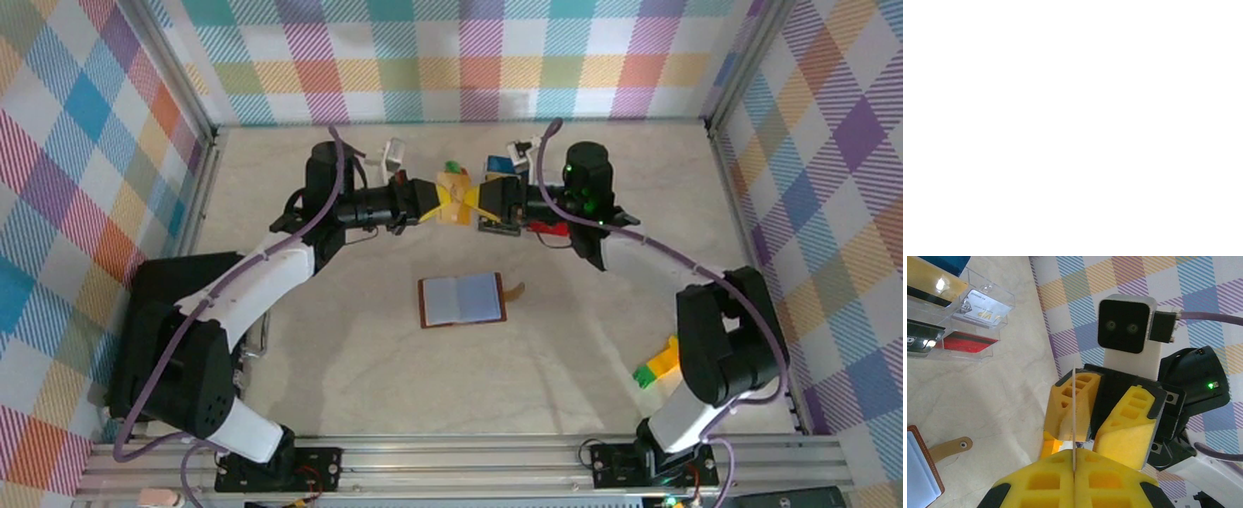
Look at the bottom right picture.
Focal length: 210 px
From the gripper's perspective, how far above or below its aim is the wallet at (x=920, y=463) in cm? Tell me briefly.

About 12.9 cm down.

So how far away from us is the wallet at (x=920, y=463) in this picture in cm? Tell me briefly.

Maybe 25.4 cm.

Sideways distance, fingertips to the wallet at (x=920, y=463) in cm? Answer in a sentence.

That's 18.9 cm to the left.

